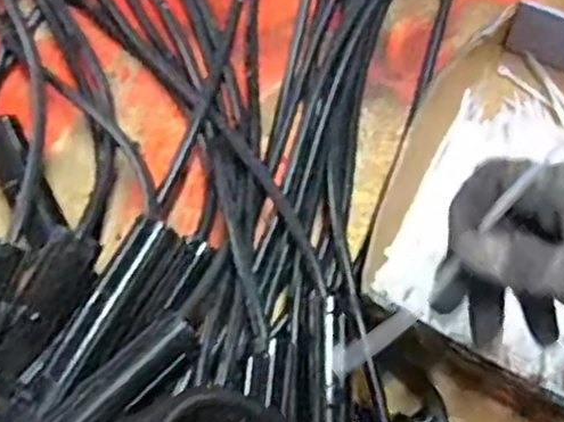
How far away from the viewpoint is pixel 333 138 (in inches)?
21.53

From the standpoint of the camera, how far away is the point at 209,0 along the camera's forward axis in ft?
1.98

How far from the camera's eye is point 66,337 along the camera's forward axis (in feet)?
1.53

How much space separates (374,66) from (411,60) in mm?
29

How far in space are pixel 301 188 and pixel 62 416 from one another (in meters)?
0.20

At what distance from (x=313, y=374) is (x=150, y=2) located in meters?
0.32

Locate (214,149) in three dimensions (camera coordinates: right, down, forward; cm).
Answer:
(-4.5, -4.3, 54.7)

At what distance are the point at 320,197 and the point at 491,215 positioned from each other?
21.2 centimetres

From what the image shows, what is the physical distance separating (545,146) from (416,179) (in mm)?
106

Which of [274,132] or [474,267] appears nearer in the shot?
[474,267]

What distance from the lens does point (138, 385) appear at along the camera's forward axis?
0.44m

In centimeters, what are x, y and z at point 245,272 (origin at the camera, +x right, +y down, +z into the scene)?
(-2.0, 3.6, 48.0)

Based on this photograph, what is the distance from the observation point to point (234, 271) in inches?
18.99

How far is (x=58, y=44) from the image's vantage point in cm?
60.2

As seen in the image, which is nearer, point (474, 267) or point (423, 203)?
point (474, 267)

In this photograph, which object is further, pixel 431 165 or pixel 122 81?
pixel 122 81

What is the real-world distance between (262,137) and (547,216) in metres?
0.28

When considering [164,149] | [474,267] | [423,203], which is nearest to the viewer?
[474,267]

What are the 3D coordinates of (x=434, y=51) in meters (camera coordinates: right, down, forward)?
(0.116, -0.122, 0.579)

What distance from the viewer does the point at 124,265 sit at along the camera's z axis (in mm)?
481

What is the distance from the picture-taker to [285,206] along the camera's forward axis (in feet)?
1.66

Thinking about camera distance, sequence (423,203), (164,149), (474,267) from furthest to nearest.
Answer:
(164,149) → (423,203) → (474,267)

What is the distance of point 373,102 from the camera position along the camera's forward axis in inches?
22.64
